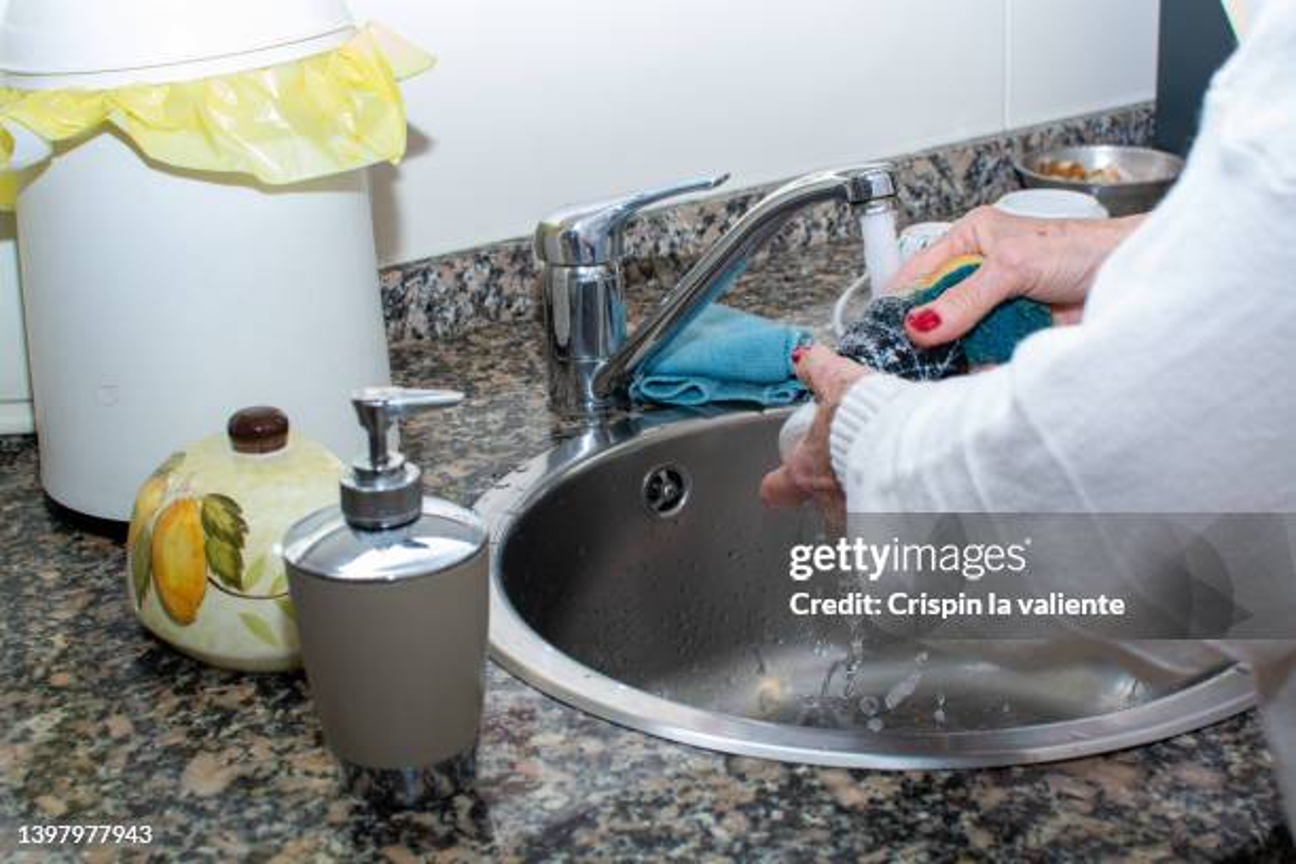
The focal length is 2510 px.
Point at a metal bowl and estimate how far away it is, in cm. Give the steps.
Location: (1123, 159)
Endpoints: (1015, 166), (1176, 178)
Size in the image = √((1176 − 1015)² + (178 − 166)²) = 161 px
Physical size ≈ 12.1 cm
Depth = focal length × physical size ÷ size in the image = 2510 × 12.1 ÷ 161 = 188.6 cm
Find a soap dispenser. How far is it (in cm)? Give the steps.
Location: (394, 617)
Endpoints: (378, 388), (407, 807)
Size in the image = √((407 − 378)² + (807 − 388)²) = 420 px
Physical size ≈ 17.4 cm
Depth = focal length × physical size ÷ size in the image = 2510 × 17.4 ÷ 420 = 104.0 cm
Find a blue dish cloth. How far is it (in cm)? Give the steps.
Location: (725, 363)
Endpoints: (636, 378), (810, 342)
Size in the image = √((810 − 636)² + (378 − 342)²) = 178 px
Physical size ≈ 10.6 cm
Depth = focal length × physical size ÷ size in the image = 2510 × 10.6 ÷ 178 = 149.5 cm
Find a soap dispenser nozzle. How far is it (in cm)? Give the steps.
Location: (384, 464)
Endpoints: (369, 530), (403, 388)
Size in the image = √((403 − 369)² + (530 − 388)²) = 146 px
Physical size ≈ 6.0 cm
Depth = focal length × physical size ÷ size in the image = 2510 × 6.0 ÷ 146 = 103.2 cm
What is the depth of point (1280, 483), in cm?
96.0
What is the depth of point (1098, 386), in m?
0.950
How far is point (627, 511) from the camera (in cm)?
149.1
